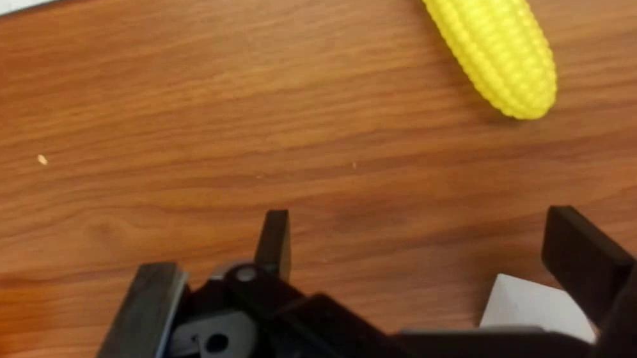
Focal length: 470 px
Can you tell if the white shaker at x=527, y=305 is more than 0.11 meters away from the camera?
yes

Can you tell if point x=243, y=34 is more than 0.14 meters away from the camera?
yes

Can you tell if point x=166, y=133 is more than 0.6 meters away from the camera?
no

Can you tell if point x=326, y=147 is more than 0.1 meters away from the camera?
yes

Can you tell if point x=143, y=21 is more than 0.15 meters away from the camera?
yes

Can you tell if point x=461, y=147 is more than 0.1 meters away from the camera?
yes

